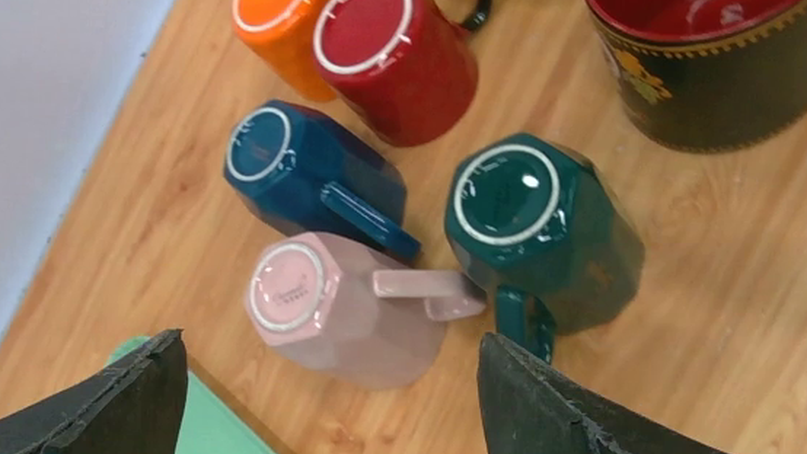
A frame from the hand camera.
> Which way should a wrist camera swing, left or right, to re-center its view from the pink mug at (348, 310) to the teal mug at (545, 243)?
right
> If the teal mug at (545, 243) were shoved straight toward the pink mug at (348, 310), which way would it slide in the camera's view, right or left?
left
